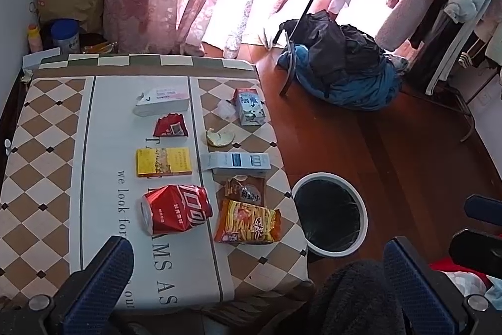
To centre the red wrapper located at column 171, row 127 by trimming the frame, which side should I trim, left or right?
Options: right | left
right
To bring the paper bag located at column 70, row 5 to the middle of the view, should the viewport pan left or right?
Options: left | right
left
In a mirrored, selfie-style preview of this shot, which way from the red wrapper located at column 171, row 127 is the black liner located at column 331, row 213: right or left?
Options: left | right
left
